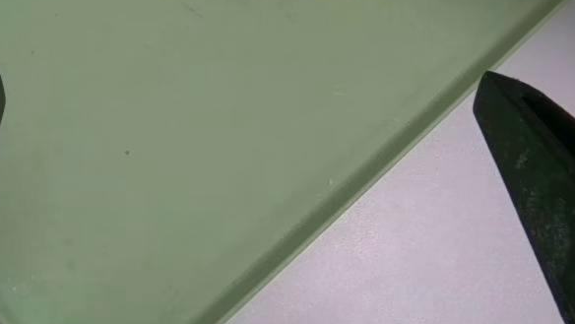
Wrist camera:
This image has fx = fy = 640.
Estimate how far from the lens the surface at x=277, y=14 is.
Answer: 32.9 cm
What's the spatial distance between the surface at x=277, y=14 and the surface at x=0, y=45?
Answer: 14.0 cm
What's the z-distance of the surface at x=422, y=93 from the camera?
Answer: 35.2 cm
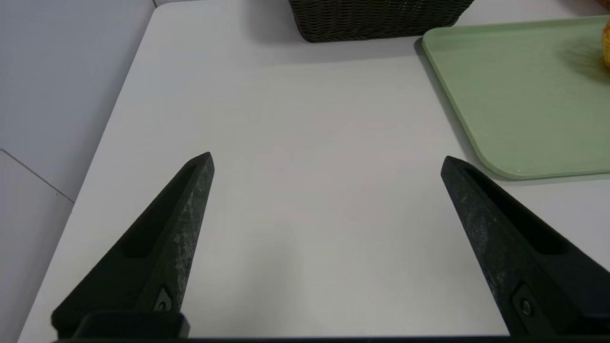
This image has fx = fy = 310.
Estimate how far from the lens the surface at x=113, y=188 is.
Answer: 32.6 cm
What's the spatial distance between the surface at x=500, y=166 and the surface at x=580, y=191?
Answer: 7.4 cm
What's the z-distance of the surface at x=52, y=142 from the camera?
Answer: 31.6 cm
